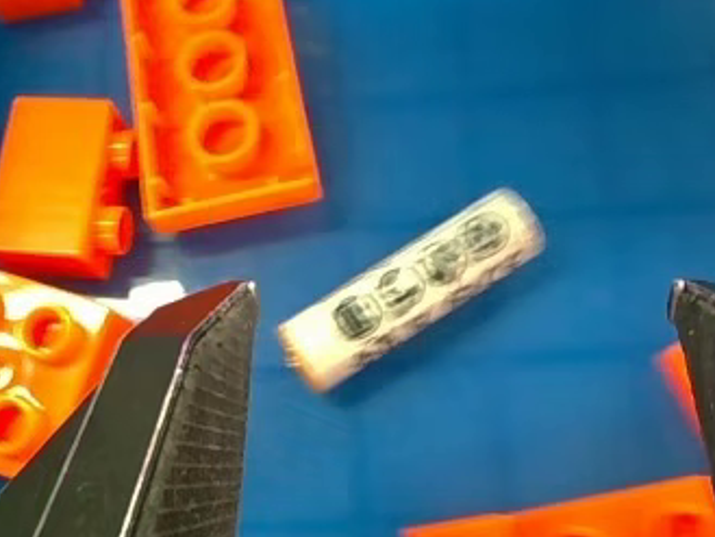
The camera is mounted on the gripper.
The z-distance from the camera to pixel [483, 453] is fifteen centimetres.
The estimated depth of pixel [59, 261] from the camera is sixteen centimetres.
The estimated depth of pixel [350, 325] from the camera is fifteen centimetres.
